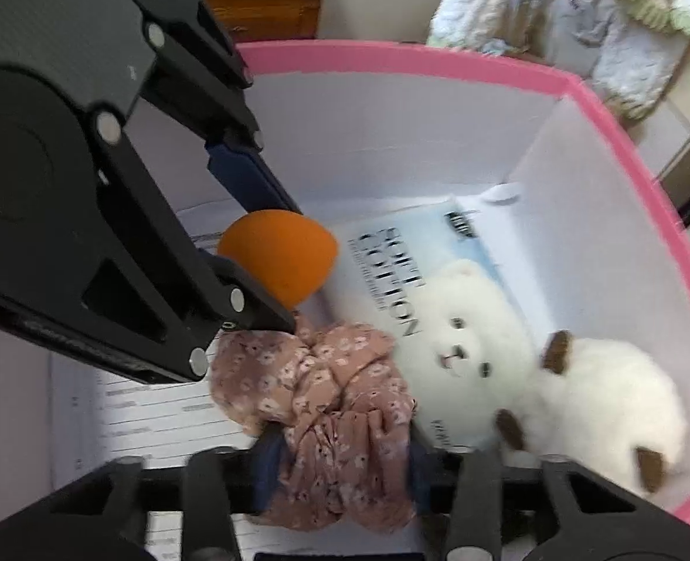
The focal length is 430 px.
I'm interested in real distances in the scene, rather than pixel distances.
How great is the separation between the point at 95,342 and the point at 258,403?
0.07 meters

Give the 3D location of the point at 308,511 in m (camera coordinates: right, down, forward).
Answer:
(-0.011, 0.071, 0.122)

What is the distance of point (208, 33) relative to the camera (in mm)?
135

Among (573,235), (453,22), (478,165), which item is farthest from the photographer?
(453,22)

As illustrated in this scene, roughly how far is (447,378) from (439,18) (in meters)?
0.80

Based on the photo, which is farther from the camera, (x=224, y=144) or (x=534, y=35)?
(x=534, y=35)

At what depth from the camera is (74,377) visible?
18.0 centimetres

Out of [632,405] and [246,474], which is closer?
[246,474]

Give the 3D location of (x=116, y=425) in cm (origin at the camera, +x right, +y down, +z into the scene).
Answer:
(-10.7, 6.5, 17.6)

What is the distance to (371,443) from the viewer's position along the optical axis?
0.12 metres

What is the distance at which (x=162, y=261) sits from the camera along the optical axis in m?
0.10

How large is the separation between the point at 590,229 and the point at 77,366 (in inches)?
10.55

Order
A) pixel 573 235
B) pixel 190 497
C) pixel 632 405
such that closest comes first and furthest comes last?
pixel 190 497 → pixel 632 405 → pixel 573 235

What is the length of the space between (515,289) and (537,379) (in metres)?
0.09

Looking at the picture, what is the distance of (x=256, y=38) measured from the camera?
0.87 metres

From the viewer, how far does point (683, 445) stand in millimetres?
135

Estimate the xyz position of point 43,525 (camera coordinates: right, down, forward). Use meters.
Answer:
(-0.050, 0.038, 0.051)

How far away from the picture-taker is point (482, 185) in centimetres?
26.8

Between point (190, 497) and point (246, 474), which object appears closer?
point (190, 497)

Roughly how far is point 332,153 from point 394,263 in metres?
0.07

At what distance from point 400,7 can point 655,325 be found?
4.501 ft

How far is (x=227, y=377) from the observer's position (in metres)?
0.15

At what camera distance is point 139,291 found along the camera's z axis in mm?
84
